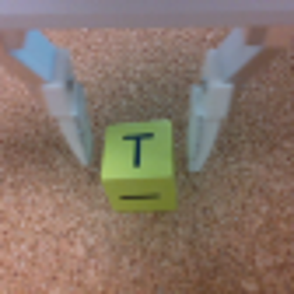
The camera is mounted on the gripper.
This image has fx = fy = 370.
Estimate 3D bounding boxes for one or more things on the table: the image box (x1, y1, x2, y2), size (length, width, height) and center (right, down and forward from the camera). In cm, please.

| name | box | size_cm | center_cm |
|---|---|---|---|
| yellow-green cube | [102, 119, 178, 210] | [3.5, 3.5, 3.5] | [-0.2, 1.1, 19.5] |

